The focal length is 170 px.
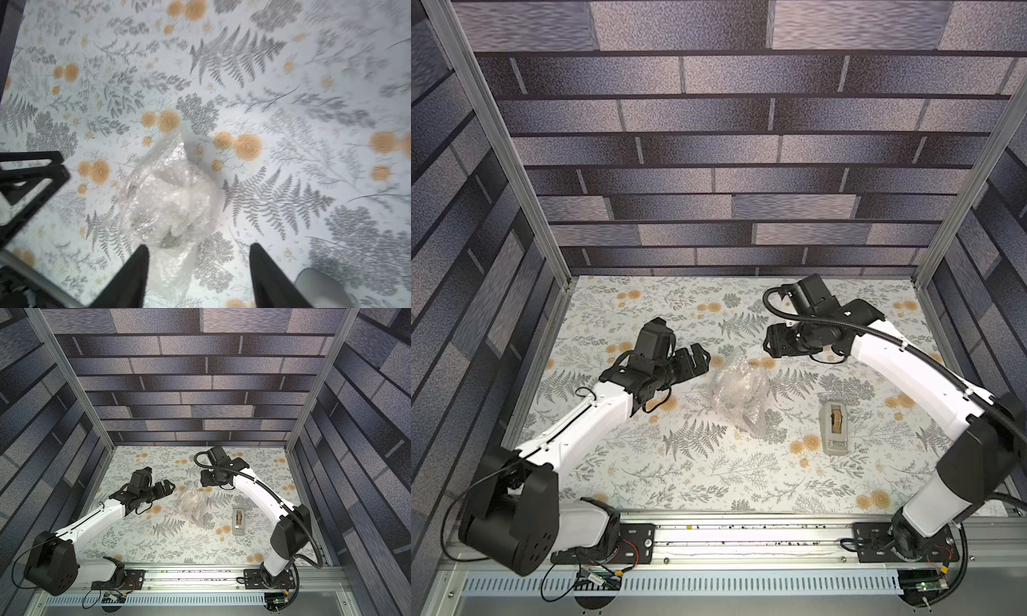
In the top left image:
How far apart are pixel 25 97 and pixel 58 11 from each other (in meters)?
0.201

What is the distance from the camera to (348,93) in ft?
0.838

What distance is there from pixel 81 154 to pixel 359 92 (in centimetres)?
49.1

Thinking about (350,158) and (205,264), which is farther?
(205,264)

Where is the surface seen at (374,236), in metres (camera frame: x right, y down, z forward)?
(0.224, 0.103, 0.240)

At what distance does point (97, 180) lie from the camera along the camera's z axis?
335 mm

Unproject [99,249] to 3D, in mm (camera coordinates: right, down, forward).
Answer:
(-208, 174, 327)

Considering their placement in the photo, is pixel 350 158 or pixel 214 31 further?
pixel 214 31

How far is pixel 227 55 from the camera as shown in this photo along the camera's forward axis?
0.294 metres

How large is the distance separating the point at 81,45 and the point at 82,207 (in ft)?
1.060

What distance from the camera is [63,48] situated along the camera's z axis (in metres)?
0.373

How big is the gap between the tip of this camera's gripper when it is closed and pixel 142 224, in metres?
0.179

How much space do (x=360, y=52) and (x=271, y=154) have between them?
0.588 feet

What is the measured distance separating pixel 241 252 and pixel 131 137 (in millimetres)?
268

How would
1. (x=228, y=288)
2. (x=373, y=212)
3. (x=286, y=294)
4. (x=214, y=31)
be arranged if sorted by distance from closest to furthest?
(x=286, y=294) → (x=373, y=212) → (x=228, y=288) → (x=214, y=31)

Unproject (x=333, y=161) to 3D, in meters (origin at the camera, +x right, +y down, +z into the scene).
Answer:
(0.181, 0.009, 0.255)

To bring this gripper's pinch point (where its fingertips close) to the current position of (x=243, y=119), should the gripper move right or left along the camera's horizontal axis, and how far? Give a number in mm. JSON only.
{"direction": "right", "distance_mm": 65}

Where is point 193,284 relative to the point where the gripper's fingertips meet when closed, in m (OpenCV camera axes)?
(-0.016, 0.152, 0.191)

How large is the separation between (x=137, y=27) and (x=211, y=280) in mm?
452

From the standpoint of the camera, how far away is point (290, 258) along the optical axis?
25.9 cm

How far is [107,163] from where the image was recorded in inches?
13.11

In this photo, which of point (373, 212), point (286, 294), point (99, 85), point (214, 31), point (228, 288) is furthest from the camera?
point (99, 85)

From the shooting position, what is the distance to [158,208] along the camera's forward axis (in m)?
0.238

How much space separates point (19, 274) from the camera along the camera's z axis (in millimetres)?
358

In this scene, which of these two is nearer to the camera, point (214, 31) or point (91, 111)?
point (214, 31)

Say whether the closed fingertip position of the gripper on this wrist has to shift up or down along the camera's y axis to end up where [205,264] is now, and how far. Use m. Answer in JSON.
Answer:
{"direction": "down", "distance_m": 0.119}

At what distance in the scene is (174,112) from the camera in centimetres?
30.9
